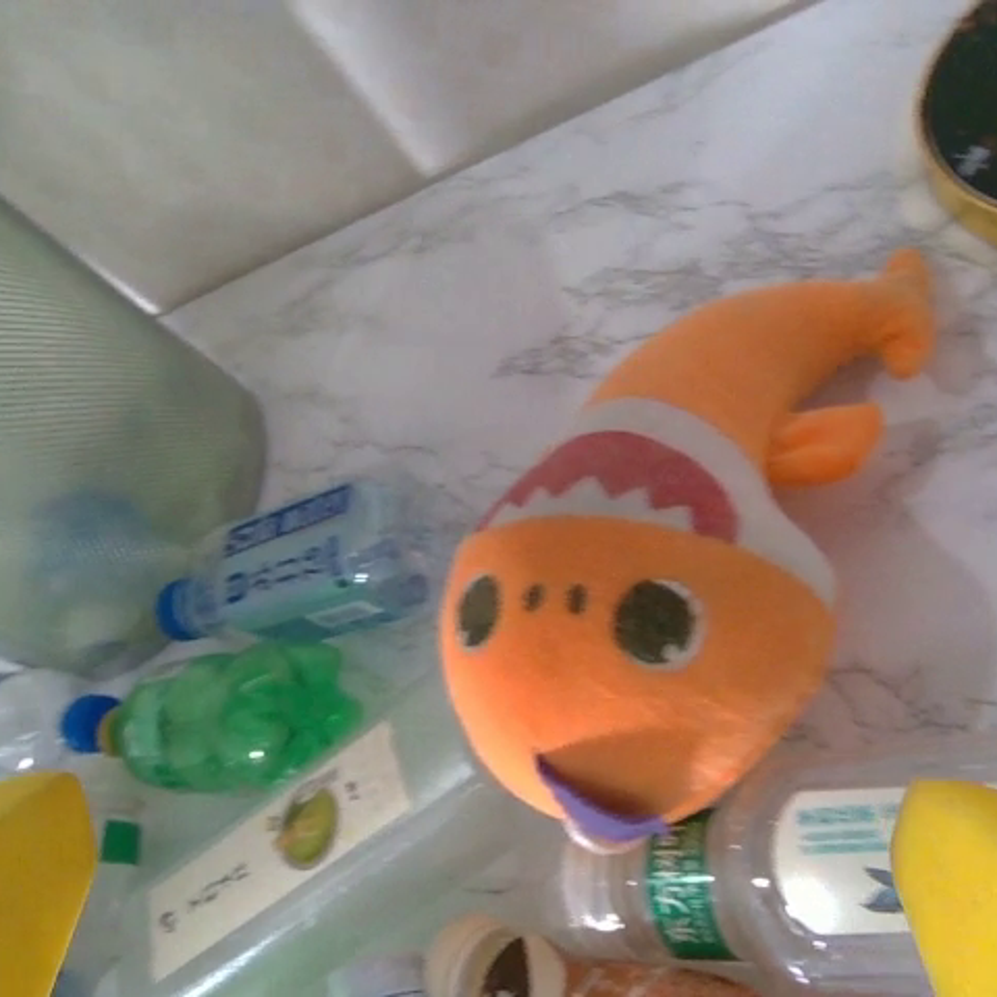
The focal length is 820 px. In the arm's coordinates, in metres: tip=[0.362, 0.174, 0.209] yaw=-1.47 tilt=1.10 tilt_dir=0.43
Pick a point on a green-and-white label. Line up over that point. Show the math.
Green-and-white label: pixel (800, 856)
Spot straight below the gripper: (810, 927)
Error right in the picture ~ 0.002 m
Error up in the picture ~ 0.015 m
Picture right, in the arm's axes = (cos(yaw), sin(yaw)) = (cos(-1.47), sin(-1.47)) = (0.101, -0.995)
Picture up, in the arm's axes = (-sin(yaw), cos(yaw)) = (0.995, 0.101)
Move = error right * picture right + error up * picture up = 0.002 * (0.101, -0.995) + 0.015 * (0.995, 0.101) = (0.015, 0.000) m
Target = tip + move = (0.362, 0.174) + (0.015, 0.000) = (0.377, 0.174) m
Length of the move = sqrt(0.015**2 + 0.000**2) = 0.015 m
Lined up before moving (within 0.02 m)? 0.015 < 0.02, so yes
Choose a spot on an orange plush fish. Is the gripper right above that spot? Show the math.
Orange plush fish: pixel (655, 603)
Spot straight below the gripper: (810, 927)
Error right in the picture ~ -0.017 m
Error up in the picture ~ 0.074 m
Picture right, in the arm's axes = (cos(yaw), sin(yaw)) = (cos(-1.47), sin(-1.47)) = (0.101, -0.995)
Picture up, in the arm's axes = (-sin(yaw), cos(yaw)) = (0.995, 0.101)
Move = error right * picture right + error up * picture up = -0.017 * (0.101, -0.995) + 0.074 * (0.995, 0.101) = (0.072, 0.024) m
Target = tip + move = (0.362, 0.174) + (0.072, 0.024) = (0.434, 0.198) m
Length of the move = sqrt(0.072**2 + 0.024**2) = 0.076 m
Lined up (within 0.02 m)? 0.076 >= 0.02, so no
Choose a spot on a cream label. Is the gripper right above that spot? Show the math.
Cream label: pixel (271, 833)
Spot straight below the gripper: (810, 927)
Error right in the picture ~ -0.177 m
Error up in the picture ~ 0.038 m
Picture right, in the arm's axes = (cos(yaw), sin(yaw)) = (cos(-1.47), sin(-1.47)) = (0.101, -0.995)
Picture up, in the arm's axes = (-sin(yaw), cos(yaw)) = (0.995, 0.101)
Move = error right * picture right + error up * picture up = -0.177 * (0.101, -0.995) + 0.038 * (0.995, 0.101) = (0.020, 0.180) m
Target = tip + move = (0.362, 0.174) + (0.020, 0.180) = (0.382, 0.354) m
Length of the move = sqrt(0.020**2 + 0.180**2) = 0.181 m
Lined up (within 0.02 m)? 0.181 >= 0.02, so no
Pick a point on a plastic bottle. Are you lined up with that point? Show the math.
Plastic bottle: pixel (291, 563)
Spot straight below the gripper: (810, 927)
Error right in the picture ~ -0.183 m
Error up in the picture ~ 0.146 m
Picture right, in the arm's axes = (cos(yaw), sin(yaw)) = (cos(-1.47), sin(-1.47)) = (0.101, -0.995)
Picture up, in the arm's axes = (-sin(yaw), cos(yaw)) = (0.995, 0.101)
Move = error right * picture right + error up * picture up = -0.183 * (0.101, -0.995) + 0.146 * (0.995, 0.101) = (0.127, 0.197) m
Target = tip + move = (0.362, 0.174) + (0.127, 0.197) = (0.489, 0.371) m
Length of the move = sqrt(0.127**2 + 0.197**2) = 0.234 m
Lined up (within 0.02 m)? 0.234 >= 0.02, so no
